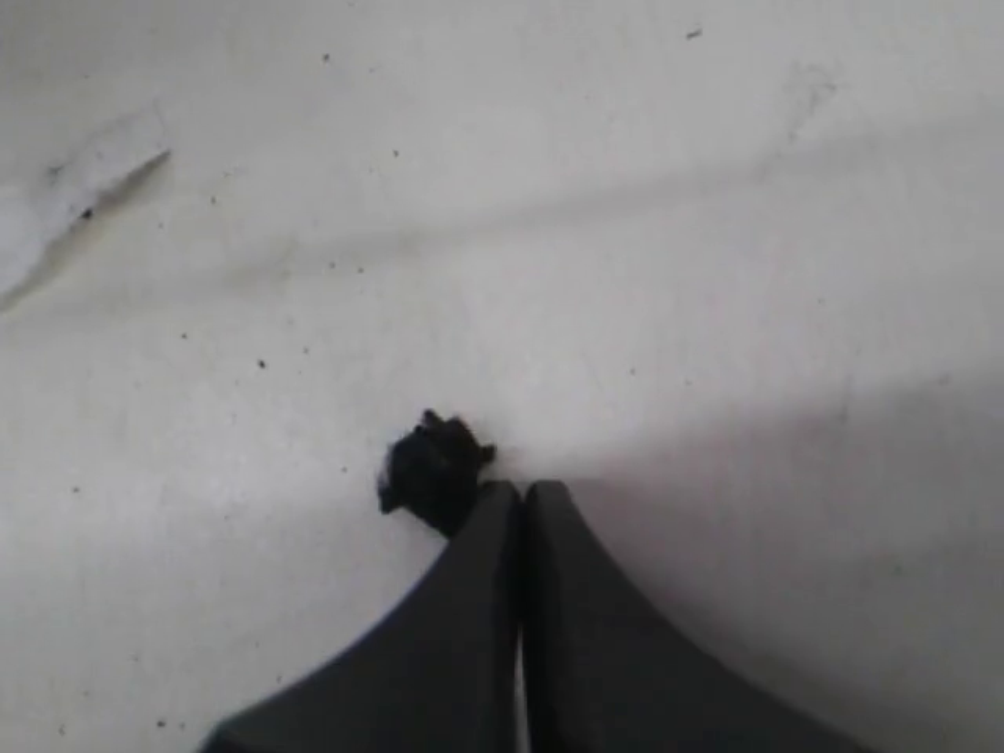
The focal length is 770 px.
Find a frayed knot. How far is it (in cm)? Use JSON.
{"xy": [432, 466], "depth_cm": 12.4}
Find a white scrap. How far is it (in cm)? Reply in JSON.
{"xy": [63, 189], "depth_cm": 14.2}
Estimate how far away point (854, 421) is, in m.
0.13
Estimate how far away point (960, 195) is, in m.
0.14
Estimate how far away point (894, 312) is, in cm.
13.6
